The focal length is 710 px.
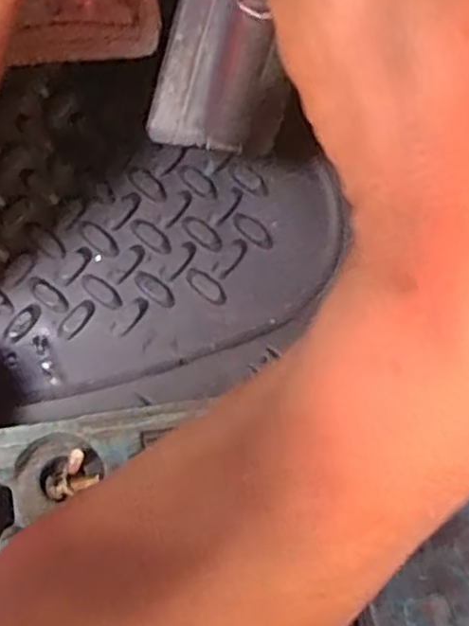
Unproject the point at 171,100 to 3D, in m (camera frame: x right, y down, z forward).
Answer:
(-0.025, -0.081, 0.296)

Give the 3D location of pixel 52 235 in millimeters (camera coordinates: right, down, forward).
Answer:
(-91, -37, 367)

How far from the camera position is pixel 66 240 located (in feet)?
1.203

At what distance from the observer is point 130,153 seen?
0.377m

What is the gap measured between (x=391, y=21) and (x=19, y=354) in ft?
0.948

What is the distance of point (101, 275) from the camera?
364 millimetres

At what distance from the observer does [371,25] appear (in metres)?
0.100

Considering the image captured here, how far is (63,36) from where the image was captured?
0.290m

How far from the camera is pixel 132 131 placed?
379 millimetres

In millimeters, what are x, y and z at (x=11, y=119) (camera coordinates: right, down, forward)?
(-110, -93, 370)

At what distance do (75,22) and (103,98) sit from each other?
0.295 feet

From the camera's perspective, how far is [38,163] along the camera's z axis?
0.371 m

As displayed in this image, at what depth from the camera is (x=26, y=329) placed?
0.355 metres

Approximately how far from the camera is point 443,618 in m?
0.274

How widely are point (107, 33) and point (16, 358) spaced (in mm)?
153

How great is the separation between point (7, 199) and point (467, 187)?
0.310 metres
